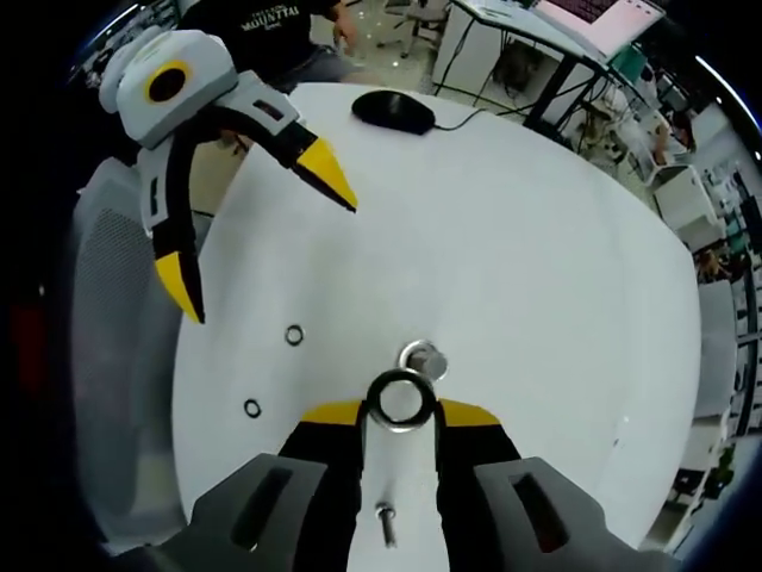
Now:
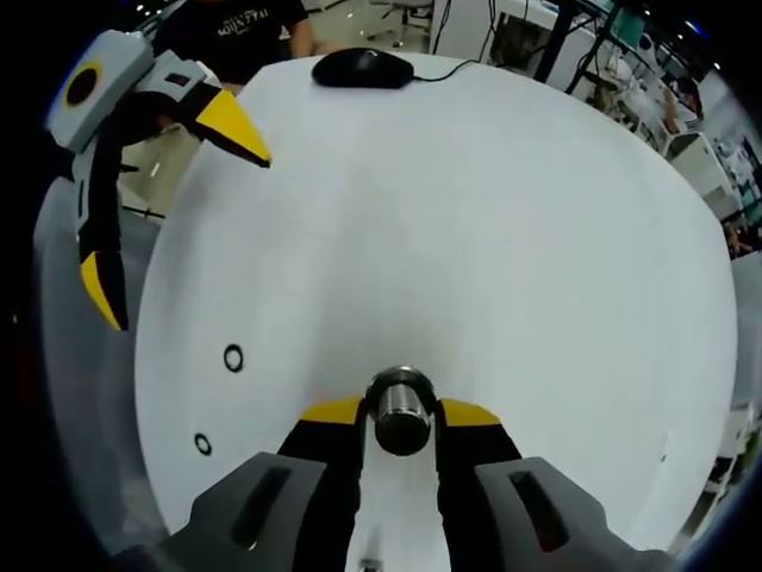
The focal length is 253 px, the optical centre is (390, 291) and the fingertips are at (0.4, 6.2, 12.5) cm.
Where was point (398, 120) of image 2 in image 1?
[422, 166]
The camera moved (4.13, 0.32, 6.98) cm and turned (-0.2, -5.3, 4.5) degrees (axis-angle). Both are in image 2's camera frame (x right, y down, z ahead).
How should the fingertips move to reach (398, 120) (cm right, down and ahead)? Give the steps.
In image 1: (422, 166)
Lens distortion: too large to triangulate
Depth: about 18.3 cm
Right of the camera: about 0.7 cm
Down from the camera: about -14.7 cm
Offset = (right, down, depth) - fingertips = (0.7, -14.7, 18.3) - (0.4, 6.2, 12.5) = (0.3, -20.9, 5.8) cm
Would closing now pinch that exact spot? no
